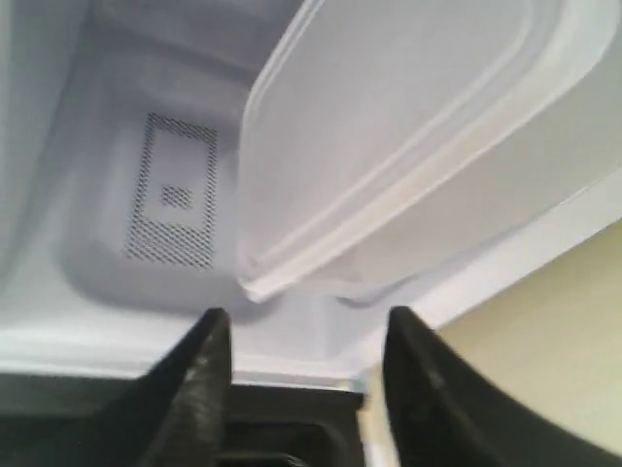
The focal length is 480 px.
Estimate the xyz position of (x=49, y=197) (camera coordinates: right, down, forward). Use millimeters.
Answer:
(-140, -8, 259)

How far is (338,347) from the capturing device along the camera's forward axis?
10.79 inches

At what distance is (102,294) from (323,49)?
0.169 metres

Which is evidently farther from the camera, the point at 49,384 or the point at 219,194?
the point at 219,194

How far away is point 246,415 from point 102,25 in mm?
340

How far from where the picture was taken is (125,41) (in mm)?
361

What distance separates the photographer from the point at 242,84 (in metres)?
0.396

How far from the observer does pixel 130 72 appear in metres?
0.356

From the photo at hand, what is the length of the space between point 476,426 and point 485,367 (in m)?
0.209

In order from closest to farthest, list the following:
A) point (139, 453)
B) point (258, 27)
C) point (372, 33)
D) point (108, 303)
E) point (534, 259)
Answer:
1. point (139, 453)
2. point (534, 259)
3. point (372, 33)
4. point (108, 303)
5. point (258, 27)

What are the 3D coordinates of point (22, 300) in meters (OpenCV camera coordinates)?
(-0.132, 0.040, 0.222)

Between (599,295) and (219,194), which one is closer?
(599,295)

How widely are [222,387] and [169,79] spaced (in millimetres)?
334

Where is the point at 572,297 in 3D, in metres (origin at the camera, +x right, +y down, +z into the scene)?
(0.120, 0.039, 0.220)

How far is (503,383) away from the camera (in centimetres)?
24.4

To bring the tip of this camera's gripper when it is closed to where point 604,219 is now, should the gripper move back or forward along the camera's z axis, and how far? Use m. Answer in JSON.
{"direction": "forward", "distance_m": 0.024}

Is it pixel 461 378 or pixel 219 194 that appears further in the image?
pixel 219 194

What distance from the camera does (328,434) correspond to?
0.274 metres

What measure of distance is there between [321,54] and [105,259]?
162 mm

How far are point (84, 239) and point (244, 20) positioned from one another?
8.11 inches

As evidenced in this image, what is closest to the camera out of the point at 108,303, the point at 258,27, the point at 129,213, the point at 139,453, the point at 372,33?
the point at 139,453

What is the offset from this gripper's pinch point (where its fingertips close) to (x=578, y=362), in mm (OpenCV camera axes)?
(118, 33, 91)

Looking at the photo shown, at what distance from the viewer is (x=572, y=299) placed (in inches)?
8.66

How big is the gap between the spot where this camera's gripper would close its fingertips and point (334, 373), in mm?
173

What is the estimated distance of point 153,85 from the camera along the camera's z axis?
36.3cm

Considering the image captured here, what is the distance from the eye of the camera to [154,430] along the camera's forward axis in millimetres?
67

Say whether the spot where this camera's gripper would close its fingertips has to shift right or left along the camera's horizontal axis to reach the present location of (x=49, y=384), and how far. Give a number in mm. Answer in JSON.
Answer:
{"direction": "left", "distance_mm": 118}
